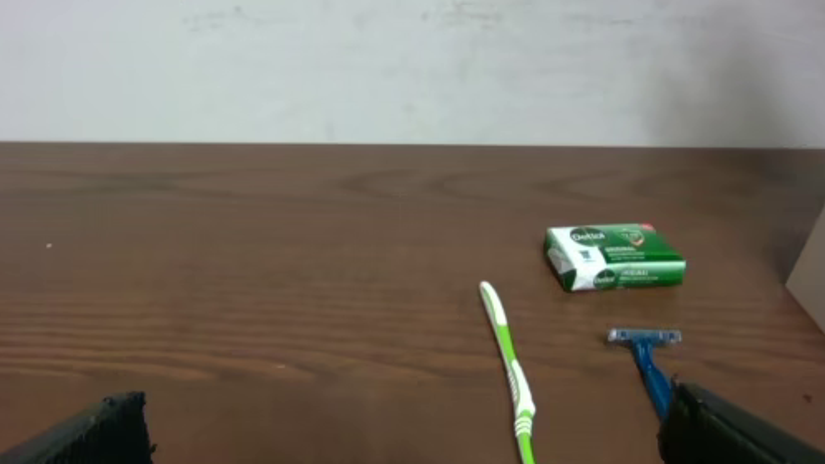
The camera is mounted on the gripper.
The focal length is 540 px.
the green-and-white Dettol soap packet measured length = 3.7 inches
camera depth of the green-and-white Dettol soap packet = 15.2 inches
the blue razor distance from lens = 13.3 inches
